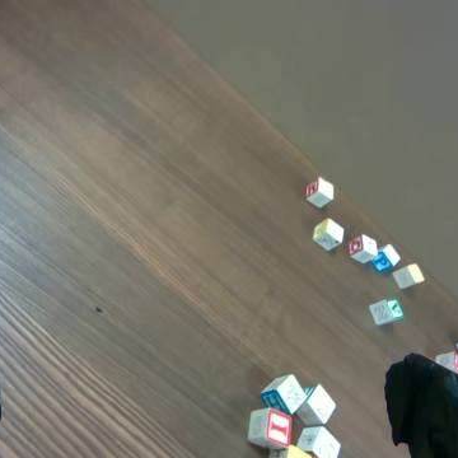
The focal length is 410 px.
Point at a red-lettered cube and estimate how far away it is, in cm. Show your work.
Position in the image: (271, 424)
Opposite edges: (250, 426), (290, 430)
Size in pixels = √((290 - 250)² + (430 - 426)²) = 40 px
Physical size ≈ 3.9 cm
Distance = focal length · physical size / size in pixels = 410 · 3.9 / 40 = 40.0 cm
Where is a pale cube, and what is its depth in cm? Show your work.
Position in the image: (283, 395)
Opposite edges: (272, 382), (298, 408)
Size in pixels = √((298 - 272)² + (408 - 382)²) = 37 px
Physical size ≈ 3.5 cm
Distance = focal length · physical size / size in pixels = 410 · 3.5 / 37 = 38.8 cm
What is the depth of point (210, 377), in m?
0.421
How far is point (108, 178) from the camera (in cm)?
47.1
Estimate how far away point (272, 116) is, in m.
0.690
